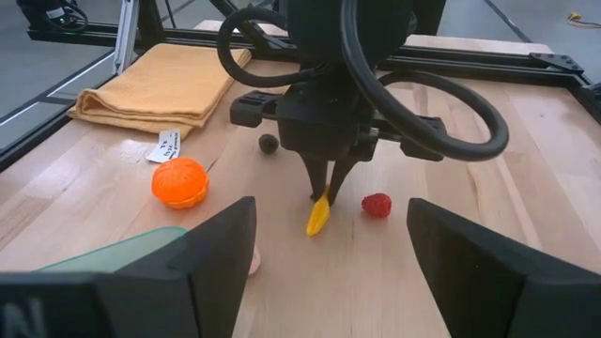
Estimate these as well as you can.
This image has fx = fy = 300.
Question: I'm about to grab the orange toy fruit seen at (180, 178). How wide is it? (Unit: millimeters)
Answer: 51mm.

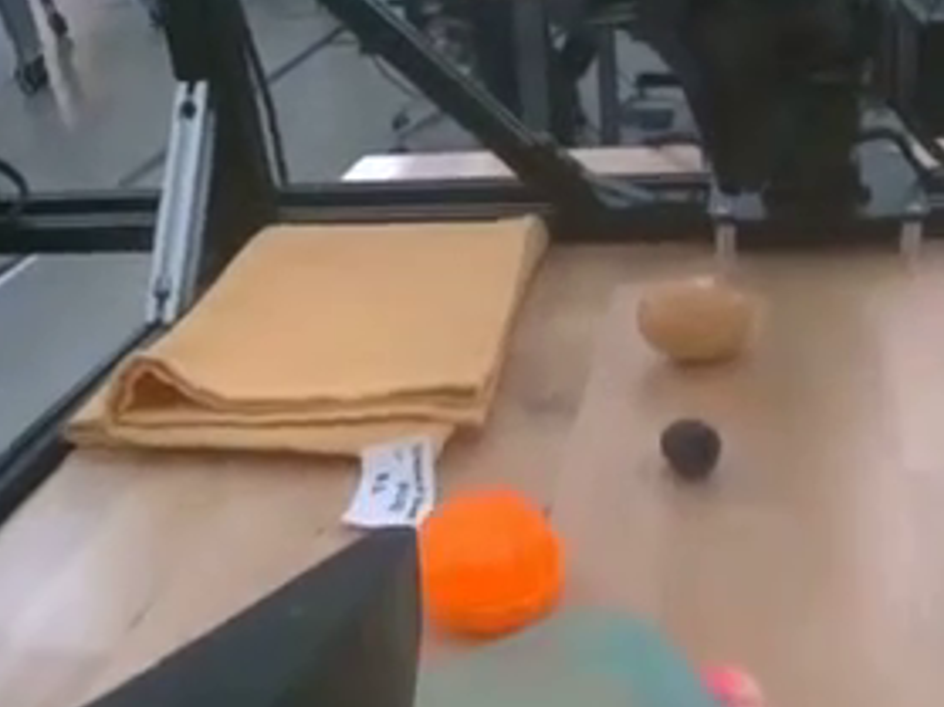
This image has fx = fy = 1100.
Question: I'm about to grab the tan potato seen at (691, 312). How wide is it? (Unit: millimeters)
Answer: 53mm.

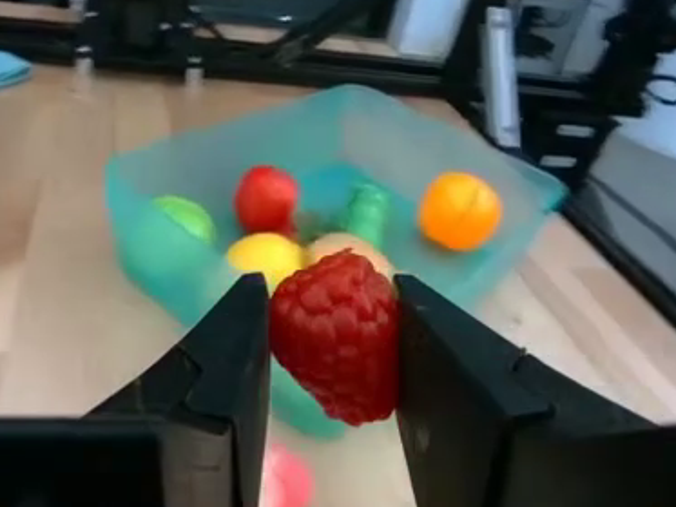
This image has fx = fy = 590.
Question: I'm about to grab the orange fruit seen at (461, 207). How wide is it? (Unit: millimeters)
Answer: 53mm.

